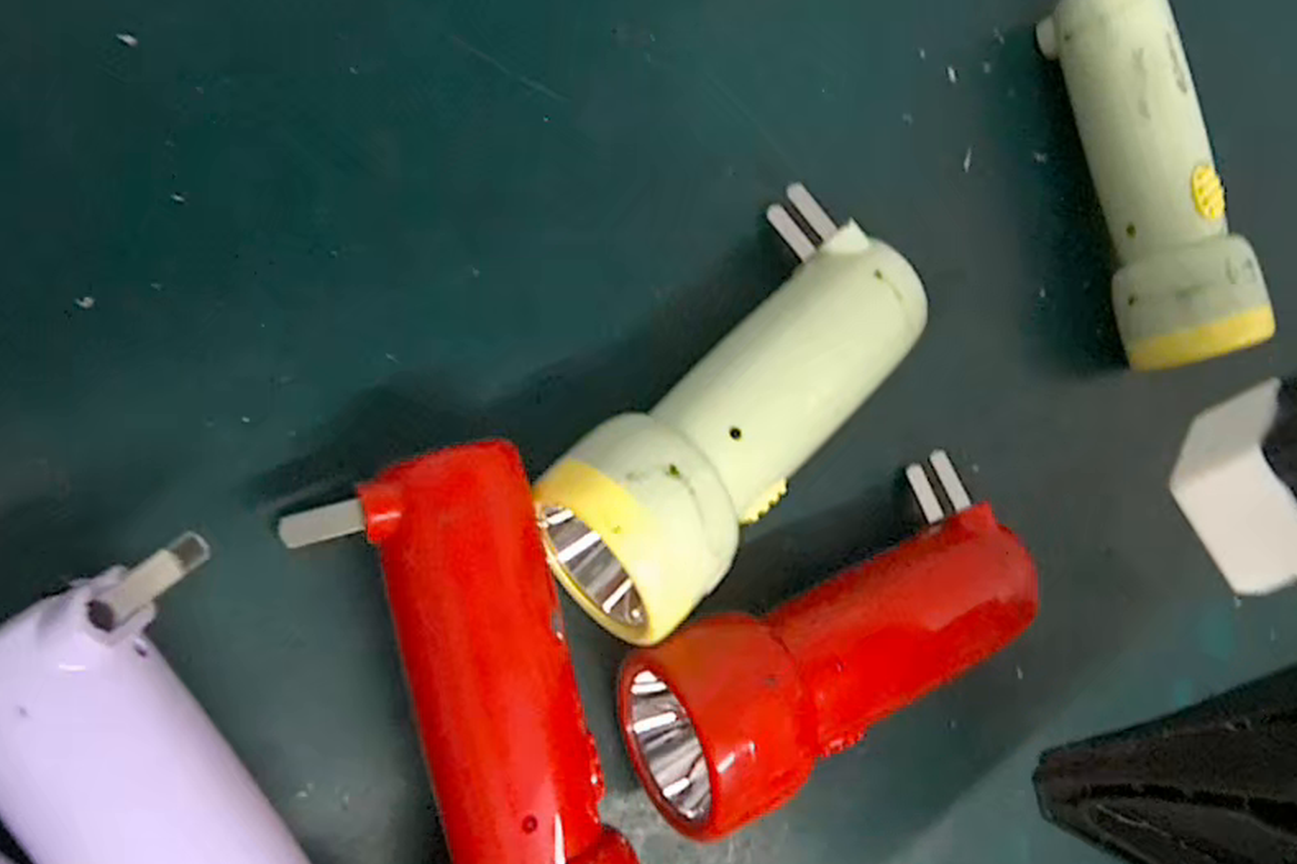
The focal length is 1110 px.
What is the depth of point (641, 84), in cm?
30.6
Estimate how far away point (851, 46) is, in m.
0.342
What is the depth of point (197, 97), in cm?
25.2
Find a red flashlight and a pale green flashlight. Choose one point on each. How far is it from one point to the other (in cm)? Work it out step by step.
Red flashlight: at (741, 698), depth ≈ 25.2 cm
Pale green flashlight: at (675, 473), depth ≈ 25.1 cm
Difference across the image ≈ 5.0 cm
Depth difference = 25.2 − 25.1 = 0.1 cm
Distance = √(difference across the image² + depth difference²) = √(5.0² + 0.1²) = 5.0 cm
